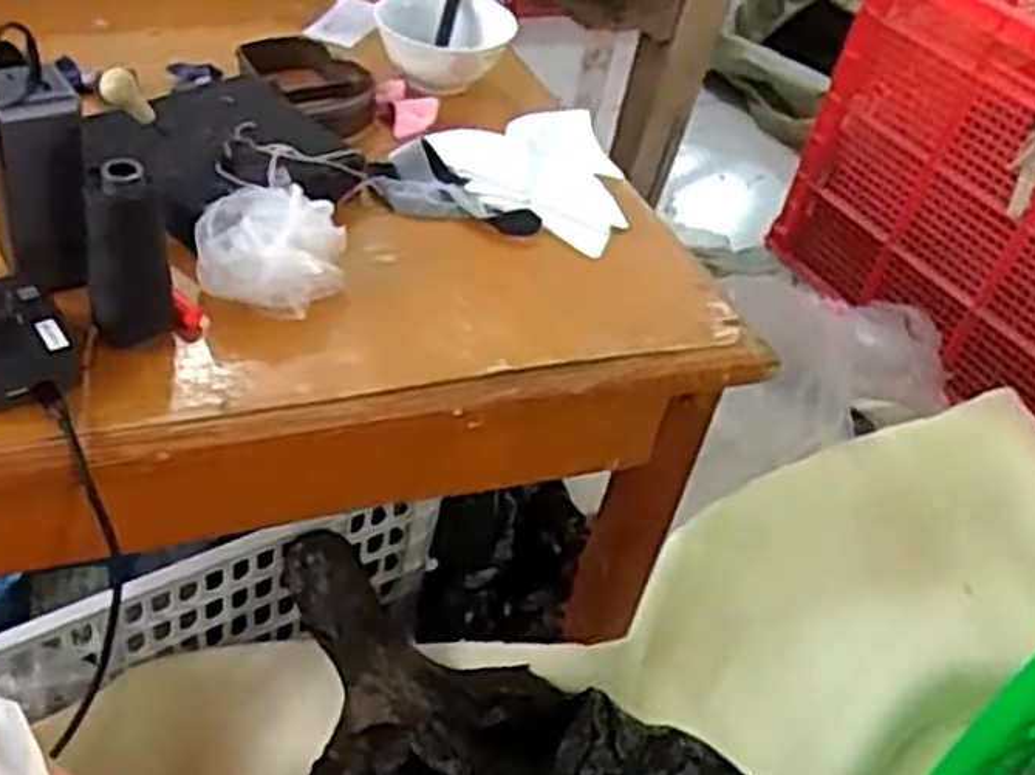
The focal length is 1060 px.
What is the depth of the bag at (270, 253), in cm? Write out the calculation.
Opposite edges: (195, 242), (346, 242)
Physical span ≈ 9.6 cm
Apparent span = 346 - 195 = 151 px
Distance from the camera = focal length · physical span / apparent span = 1060 · 9.6 / 151 = 67.4 cm
